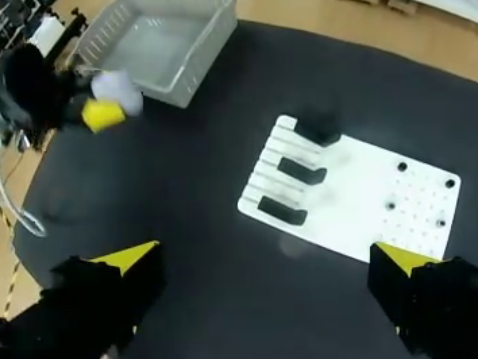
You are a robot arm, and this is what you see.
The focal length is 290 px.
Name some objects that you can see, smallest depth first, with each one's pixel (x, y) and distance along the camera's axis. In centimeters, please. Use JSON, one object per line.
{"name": "black plastic part", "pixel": [269, 205], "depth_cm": 36.1}
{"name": "white plastic board", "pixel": [369, 195], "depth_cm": 37.2}
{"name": "black plastic part", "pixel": [299, 172], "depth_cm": 37.7}
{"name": "black plastic part", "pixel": [323, 131], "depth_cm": 38.7}

